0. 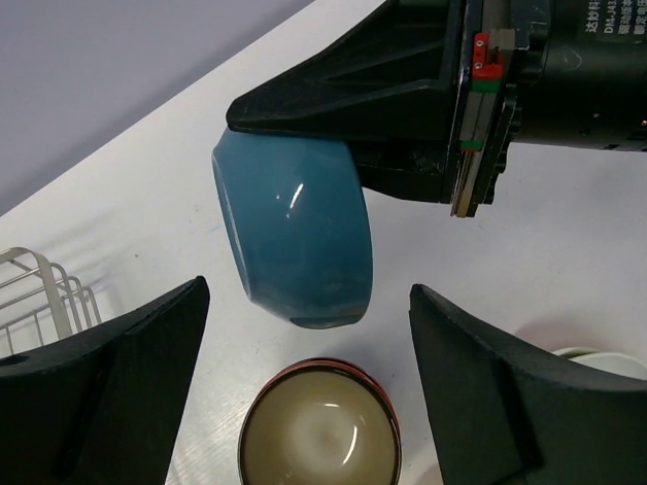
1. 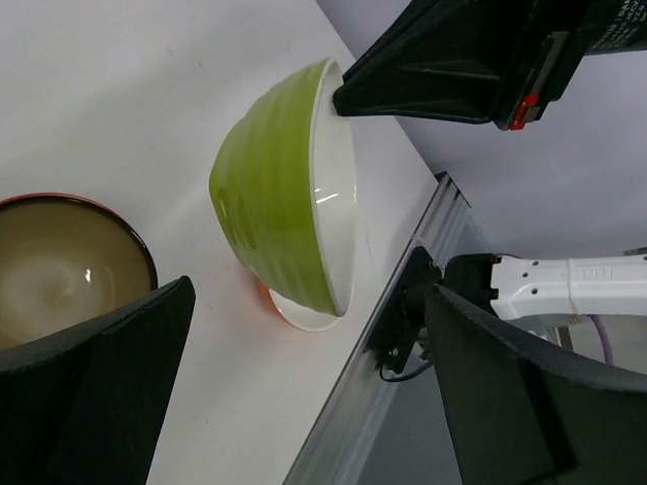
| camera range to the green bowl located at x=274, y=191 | 13.7 centimeters |
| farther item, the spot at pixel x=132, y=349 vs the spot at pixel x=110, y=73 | the spot at pixel x=110, y=73 |
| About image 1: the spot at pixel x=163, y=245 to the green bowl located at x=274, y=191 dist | 28.5 centimeters |
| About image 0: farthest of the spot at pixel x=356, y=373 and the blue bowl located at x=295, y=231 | the spot at pixel x=356, y=373 |
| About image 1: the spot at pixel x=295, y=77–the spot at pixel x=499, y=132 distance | 58.8 centimeters |
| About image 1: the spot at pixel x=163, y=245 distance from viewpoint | 38.7 centimeters |
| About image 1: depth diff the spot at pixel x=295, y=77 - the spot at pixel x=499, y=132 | -49.3 centimeters |
